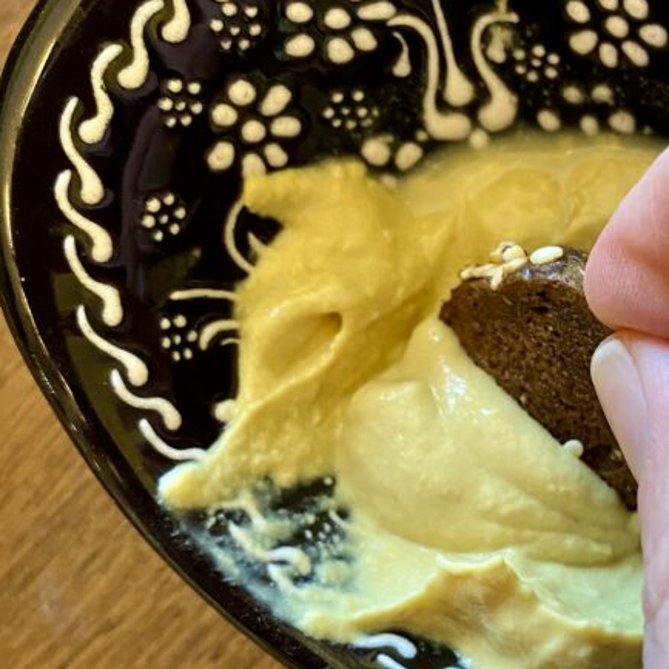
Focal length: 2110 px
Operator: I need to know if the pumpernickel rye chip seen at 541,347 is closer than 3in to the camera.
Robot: No.
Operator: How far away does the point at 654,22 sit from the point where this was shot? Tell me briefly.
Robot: The z-distance from the camera to the point at 654,22 is 8.2in.
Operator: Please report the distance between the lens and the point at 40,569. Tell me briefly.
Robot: The range from the camera to the point at 40,569 is 8.6in.
